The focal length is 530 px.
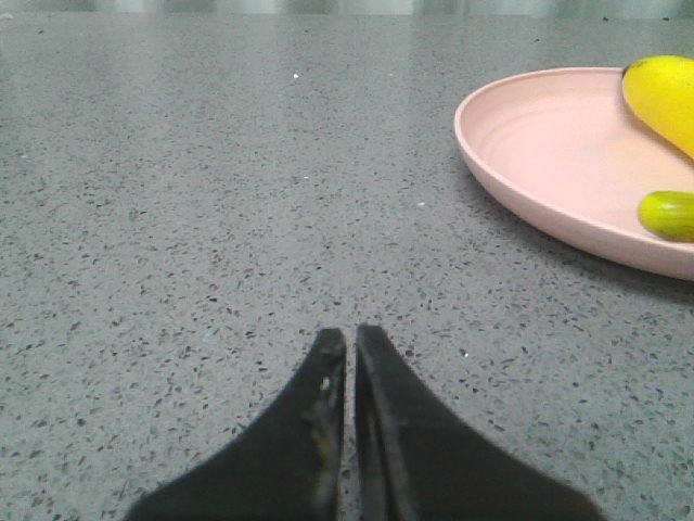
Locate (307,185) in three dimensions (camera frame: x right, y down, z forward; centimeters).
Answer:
(-2.1, -2.8, 27.7)

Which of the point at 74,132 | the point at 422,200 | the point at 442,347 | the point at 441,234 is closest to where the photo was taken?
the point at 442,347

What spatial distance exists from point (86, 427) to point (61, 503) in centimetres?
2.3

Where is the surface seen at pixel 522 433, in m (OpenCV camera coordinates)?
(0.051, 0.056, 0.156)

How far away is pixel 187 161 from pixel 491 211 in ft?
0.548

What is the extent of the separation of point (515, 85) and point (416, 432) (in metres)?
0.301

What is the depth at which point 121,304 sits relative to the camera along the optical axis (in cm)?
19.9

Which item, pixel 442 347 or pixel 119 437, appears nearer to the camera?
pixel 119 437

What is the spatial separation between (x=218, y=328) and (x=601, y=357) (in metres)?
0.131

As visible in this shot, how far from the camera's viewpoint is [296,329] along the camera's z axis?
19.0 centimetres

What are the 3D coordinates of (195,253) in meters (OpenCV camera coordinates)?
(-0.064, 0.006, 0.226)

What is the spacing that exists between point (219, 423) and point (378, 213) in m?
0.129

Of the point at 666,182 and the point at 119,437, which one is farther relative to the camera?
the point at 666,182

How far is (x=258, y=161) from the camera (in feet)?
0.985

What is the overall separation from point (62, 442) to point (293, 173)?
0.173 m

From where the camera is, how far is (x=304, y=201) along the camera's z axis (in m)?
0.263

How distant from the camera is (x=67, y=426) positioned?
6.13 inches

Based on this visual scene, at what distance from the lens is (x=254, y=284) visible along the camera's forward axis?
20.9cm

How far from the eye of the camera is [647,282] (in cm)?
21.4

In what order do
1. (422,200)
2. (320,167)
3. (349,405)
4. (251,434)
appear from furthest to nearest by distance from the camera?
1. (320,167)
2. (422,200)
3. (349,405)
4. (251,434)

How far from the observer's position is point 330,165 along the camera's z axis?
0.971 feet

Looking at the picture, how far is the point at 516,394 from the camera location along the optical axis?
168 millimetres

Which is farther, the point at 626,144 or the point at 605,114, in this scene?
the point at 605,114
